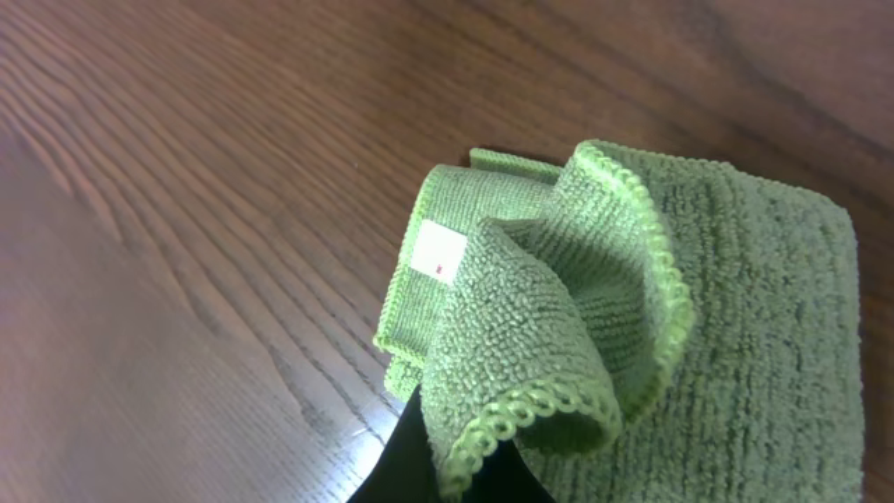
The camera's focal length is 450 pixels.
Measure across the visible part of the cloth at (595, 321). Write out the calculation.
Real size ≈ 14.7 cm
Opposite edges: (380, 321), (858, 321)
Size in the image = 858 - 380 = 478 px
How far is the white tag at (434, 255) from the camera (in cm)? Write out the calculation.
Real size ≈ 2.0 cm
Opposite edges: (427, 274), (447, 227)
Size in the image = √((447 - 427)² + (274 - 227)²) = 51 px
Distance = focal length · real size / size in the image = 450 · 2.0 / 51 = 17.6 cm
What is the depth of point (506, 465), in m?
0.061
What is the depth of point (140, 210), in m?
0.271
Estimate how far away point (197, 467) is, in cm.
23.9
